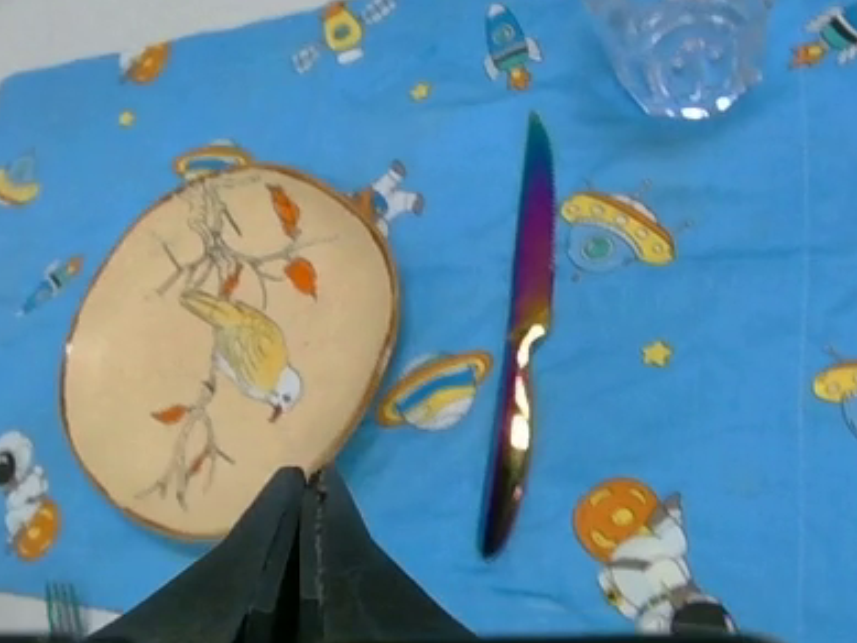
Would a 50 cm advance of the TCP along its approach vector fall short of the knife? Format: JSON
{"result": false}
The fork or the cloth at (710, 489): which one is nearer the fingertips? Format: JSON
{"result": "cloth"}
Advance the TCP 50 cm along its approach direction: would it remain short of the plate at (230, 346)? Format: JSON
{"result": false}
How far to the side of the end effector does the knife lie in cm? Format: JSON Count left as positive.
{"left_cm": -9.5}
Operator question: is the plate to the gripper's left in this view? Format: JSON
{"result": true}
